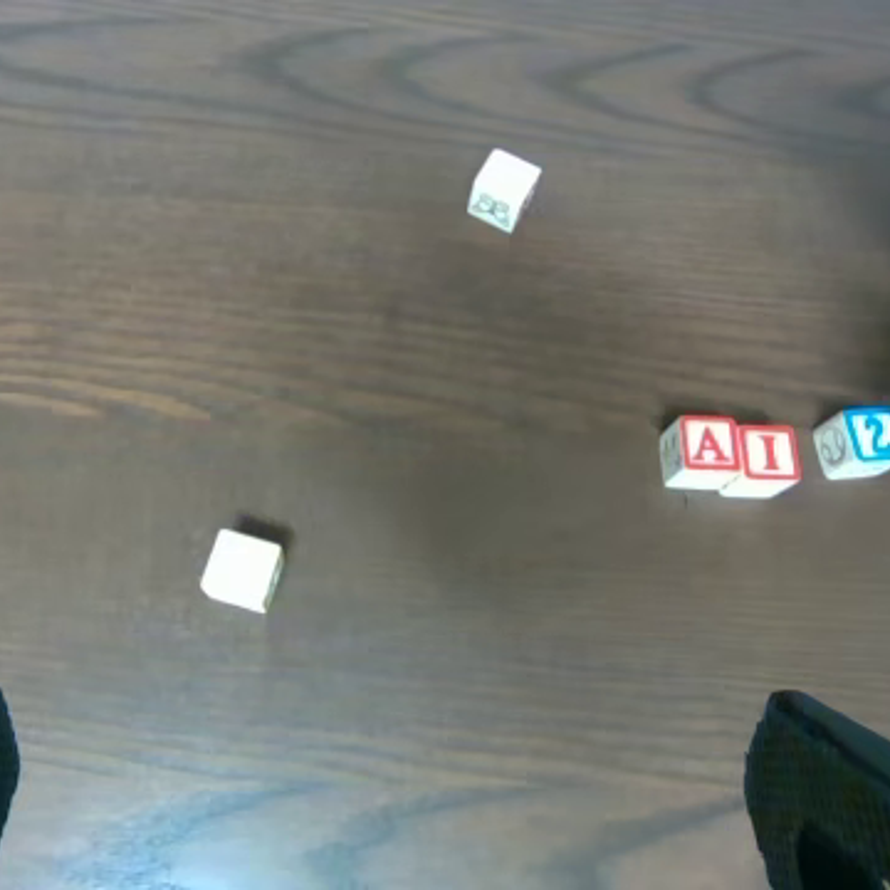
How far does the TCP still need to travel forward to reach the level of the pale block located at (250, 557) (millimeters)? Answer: 249 millimeters
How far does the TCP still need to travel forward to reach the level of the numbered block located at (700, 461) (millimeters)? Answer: 291 millimeters
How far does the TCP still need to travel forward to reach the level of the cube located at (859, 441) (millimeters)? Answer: 301 millimeters
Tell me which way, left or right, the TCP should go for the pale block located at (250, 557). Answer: left
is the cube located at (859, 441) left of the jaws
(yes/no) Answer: no
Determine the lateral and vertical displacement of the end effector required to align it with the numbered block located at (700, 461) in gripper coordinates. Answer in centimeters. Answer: right by 16.5 centimeters / down by 11.4 centimeters
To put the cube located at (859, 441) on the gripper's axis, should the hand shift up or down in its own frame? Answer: down
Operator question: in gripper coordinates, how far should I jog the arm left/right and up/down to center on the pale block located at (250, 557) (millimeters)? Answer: left by 59 millimeters / down by 144 millimeters
